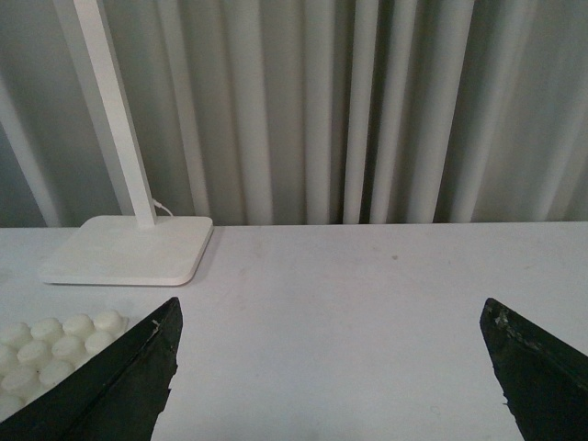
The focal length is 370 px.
In camera coordinates, the spot at pixel (233,236) has a depth of 57.8 cm.
Measured from the camera, the spot at pixel (56,197) sits behind the spot at pixel (241,57) by 12.9 cm.
Along the camera's viewing axis, the spot at pixel (430,190) is 56.8 cm out.
Of the spot at pixel (341,74) and the spot at pixel (18,343), the one in front from the camera's view is the spot at pixel (18,343).
Straight-line distance, the spot at pixel (233,236) to the spot at pixel (18,343): 29.8 cm.
